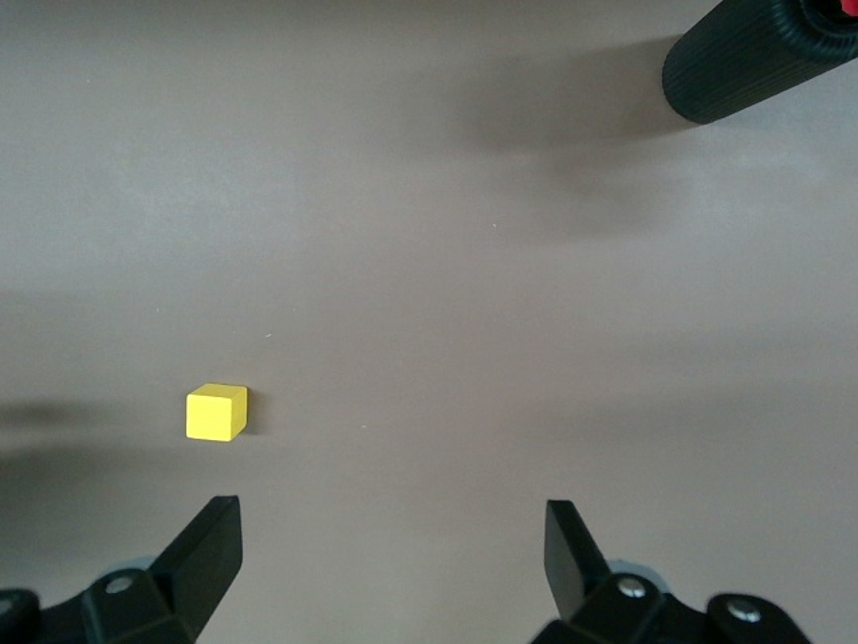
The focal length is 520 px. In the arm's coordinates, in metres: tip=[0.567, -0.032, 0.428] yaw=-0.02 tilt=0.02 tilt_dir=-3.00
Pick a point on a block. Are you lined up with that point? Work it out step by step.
Block: pixel (216, 405)
Where the gripper would land: (428, 331)
Gap right in the picture ≈ -0.226 m
Gap up in the picture ≈ -0.070 m
Picture right, in the arm's axes = (cos(yaw), sin(yaw)) = (cos(-0.02), sin(-0.02)) = (1.000, -0.020)
Picture up, in the arm's axes = (-sin(yaw), cos(yaw)) = (0.020, 1.000)
Move = gap right × picture right + gap up × picture up = -0.226 × (1.000, -0.020) + (-0.070) × (0.020, 1.000) = (-0.227, -0.065) m
Goal = tip + move = (0.567, -0.032) + (-0.227, -0.065) = (0.340, -0.097) m
Length of the move = √((-0.227)² + (-0.065)²) = 0.236 m
Lined up (within 0.02 m)? 0.236 ≥ 0.02, so no
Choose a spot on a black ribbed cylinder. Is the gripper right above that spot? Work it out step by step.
Black ribbed cylinder: pixel (752, 50)
Where the gripper would land: (428, 331)
Gap right in the picture ≈ 0.253 m
Gap up in the picture ≈ 0.235 m
Picture right, in the arm's axes = (cos(yaw), sin(yaw)) = (cos(-0.02), sin(-0.02)) = (1.000, -0.020)
Picture up, in the arm's axes = (-sin(yaw), cos(yaw)) = (0.020, 1.000)
Move = gap right × picture right + gap up × picture up = 0.253 × (1.000, -0.020) + 0.235 × (0.020, 1.000) = (0.258, 0.230) m
Goal = tip + move = (0.567, -0.032) + (0.258, 0.230) = (0.825, 0.198) m
Length of the move = √(0.258² + 0.230²) = 0.346 m
Lined up (within 0.02 m)? 0.346 ≥ 0.02, so no
